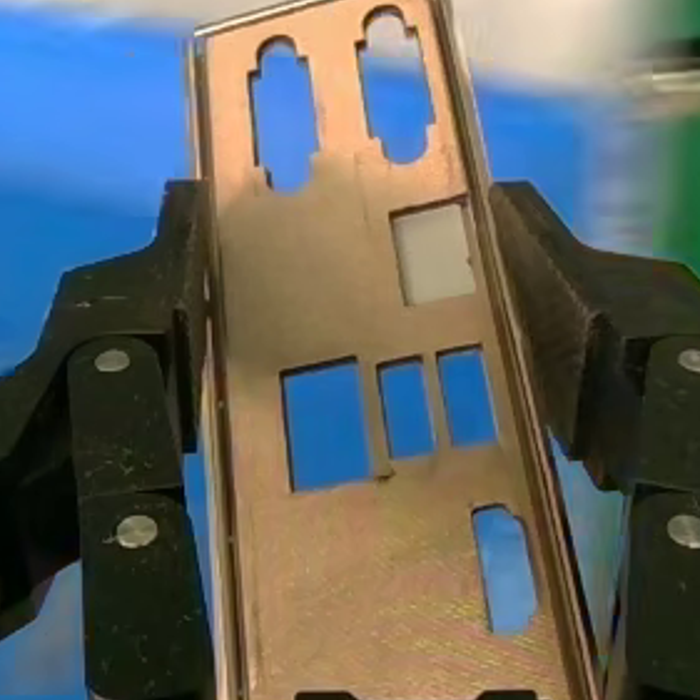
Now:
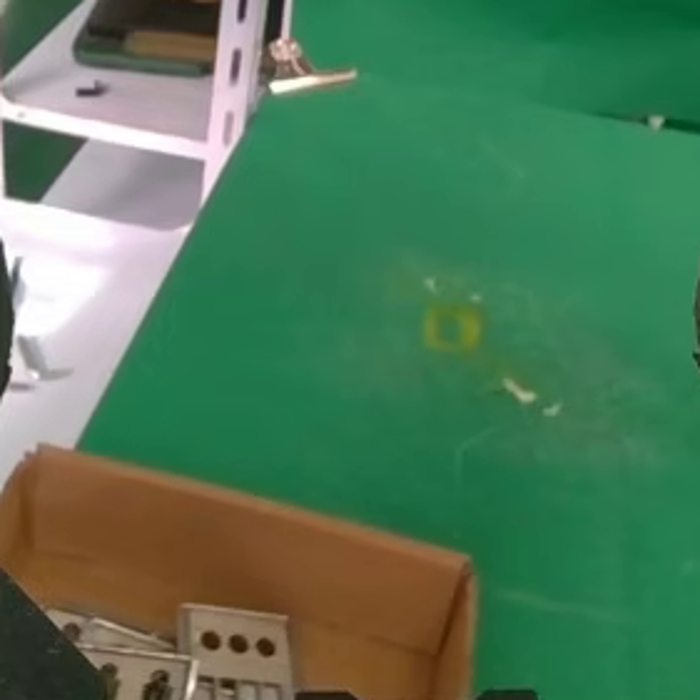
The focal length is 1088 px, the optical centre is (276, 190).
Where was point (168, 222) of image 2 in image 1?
hidden
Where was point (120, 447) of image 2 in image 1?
hidden
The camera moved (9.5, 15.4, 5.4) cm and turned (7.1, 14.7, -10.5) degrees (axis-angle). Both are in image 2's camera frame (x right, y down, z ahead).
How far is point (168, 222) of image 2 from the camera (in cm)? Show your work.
Same point in image 1: hidden, so can't triangulate
Depth ~ 190.3 cm
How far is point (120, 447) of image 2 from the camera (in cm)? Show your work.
Same point in image 1: hidden, so can't triangulate
Depth ~ 50.7 cm
